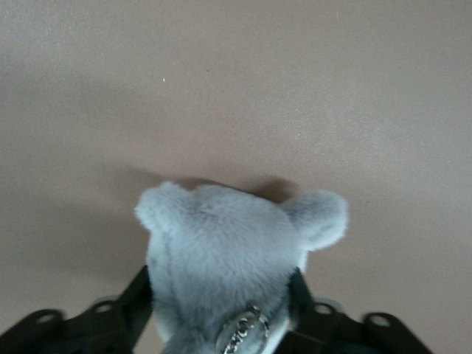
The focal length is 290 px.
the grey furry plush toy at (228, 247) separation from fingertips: 4.4 centimeters
